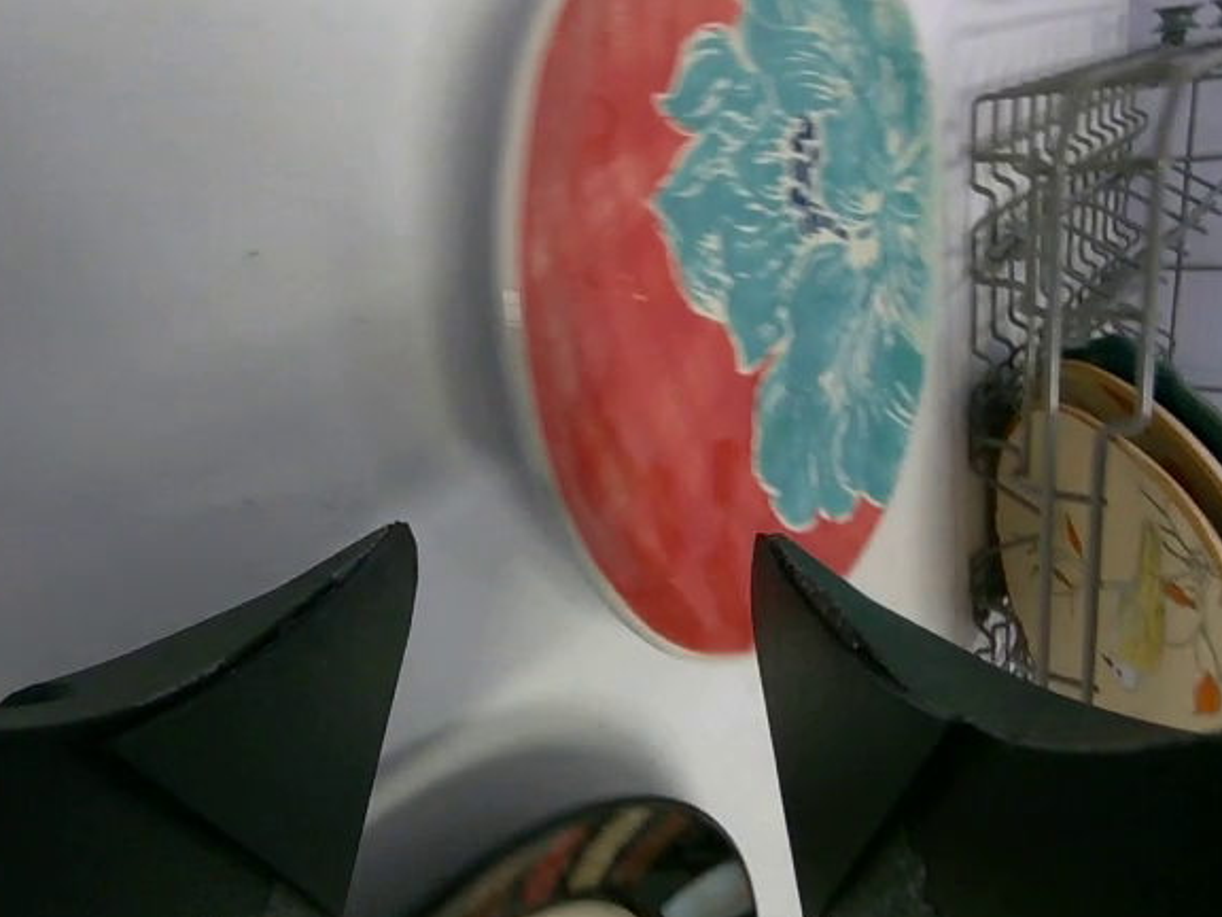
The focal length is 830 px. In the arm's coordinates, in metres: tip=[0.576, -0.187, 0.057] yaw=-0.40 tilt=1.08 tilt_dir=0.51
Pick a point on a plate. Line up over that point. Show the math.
Plate: pixel (716, 206)
Spot straight below the gripper: (428, 510)
Offset right in the image: about 0.088 m
Offset up in the image: about 0.074 m
Image right, in the arm's axes = (cos(yaw), sin(yaw)) = (cos(-0.40), sin(-0.40)) = (0.921, -0.389)
Image up, in the arm's axes = (-sin(yaw), cos(yaw)) = (0.389, 0.921)
Move = offset right * image right + offset up * image up = 0.088 * (0.921, -0.389) + 0.074 * (0.389, 0.921) = (0.110, 0.034) m
Target = tip + move = (0.576, -0.187) + (0.110, 0.034) = (0.686, -0.153) m
Distance to move = sqrt(0.110^2 + 0.034^2) = 0.115 m
Lined up already (within 0.02 m)? 0.115 >= 0.02, so no
